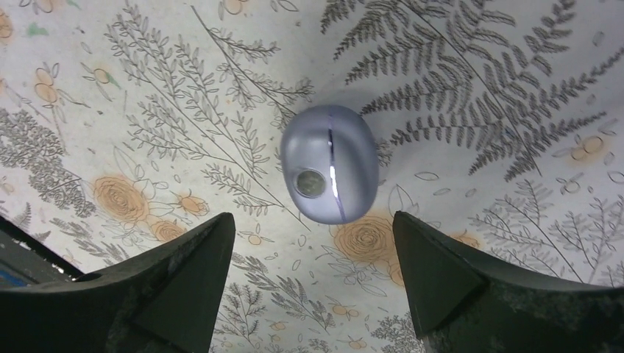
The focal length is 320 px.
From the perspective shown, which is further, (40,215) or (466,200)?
(40,215)

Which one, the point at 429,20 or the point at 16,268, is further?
the point at 16,268

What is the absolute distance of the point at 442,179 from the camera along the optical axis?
0.565 feet

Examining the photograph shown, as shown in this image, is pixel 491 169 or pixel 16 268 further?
pixel 16 268

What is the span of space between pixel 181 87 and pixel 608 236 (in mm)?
247

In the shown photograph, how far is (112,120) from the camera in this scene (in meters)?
0.186

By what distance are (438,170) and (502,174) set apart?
3.2 cm

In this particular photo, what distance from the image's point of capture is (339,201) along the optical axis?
15.5 centimetres

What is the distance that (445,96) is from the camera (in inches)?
5.86

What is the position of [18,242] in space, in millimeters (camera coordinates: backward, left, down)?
(-266, 251, 53)

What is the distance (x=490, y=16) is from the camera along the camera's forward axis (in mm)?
129

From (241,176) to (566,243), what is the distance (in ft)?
0.635

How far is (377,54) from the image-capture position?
14.4 centimetres

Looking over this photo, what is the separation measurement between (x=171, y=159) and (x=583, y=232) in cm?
24.2

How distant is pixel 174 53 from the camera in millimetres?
158

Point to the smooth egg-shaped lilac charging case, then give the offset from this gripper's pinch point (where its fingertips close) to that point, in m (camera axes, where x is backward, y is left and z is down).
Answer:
[330, 163], offset (0.003, -0.008, -0.026)

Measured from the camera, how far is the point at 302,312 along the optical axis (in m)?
0.257

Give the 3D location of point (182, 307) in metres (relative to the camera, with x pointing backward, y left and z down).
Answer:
(-0.092, 0.038, 0.037)
